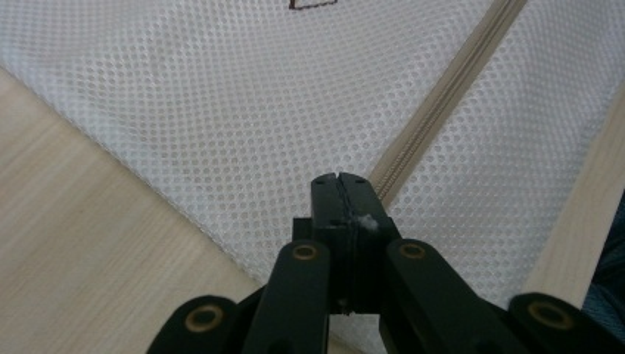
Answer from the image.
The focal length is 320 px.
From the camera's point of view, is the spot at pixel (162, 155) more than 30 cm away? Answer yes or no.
No
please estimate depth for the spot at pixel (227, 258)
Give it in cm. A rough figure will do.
About 11 cm
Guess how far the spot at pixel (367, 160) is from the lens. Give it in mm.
About 123 mm
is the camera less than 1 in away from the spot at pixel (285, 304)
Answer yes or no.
No
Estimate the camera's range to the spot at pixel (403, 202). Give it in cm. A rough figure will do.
About 11 cm
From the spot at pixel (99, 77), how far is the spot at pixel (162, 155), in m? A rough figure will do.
About 0.05 m
